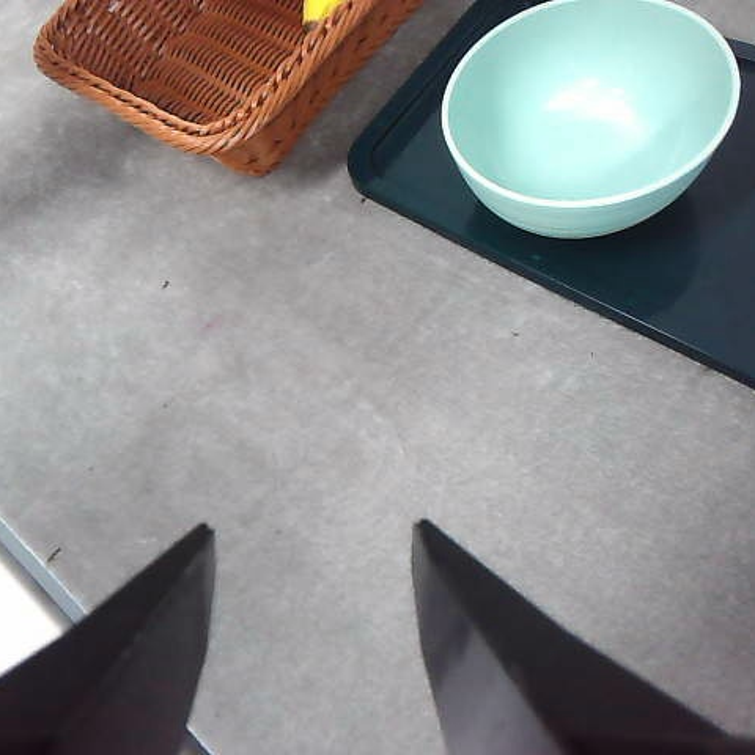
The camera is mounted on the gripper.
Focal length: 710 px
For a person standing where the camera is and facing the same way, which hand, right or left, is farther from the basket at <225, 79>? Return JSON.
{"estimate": "right"}
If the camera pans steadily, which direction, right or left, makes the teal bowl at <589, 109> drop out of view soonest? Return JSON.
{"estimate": "left"}
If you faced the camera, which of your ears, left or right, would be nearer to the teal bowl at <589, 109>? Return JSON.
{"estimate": "left"}
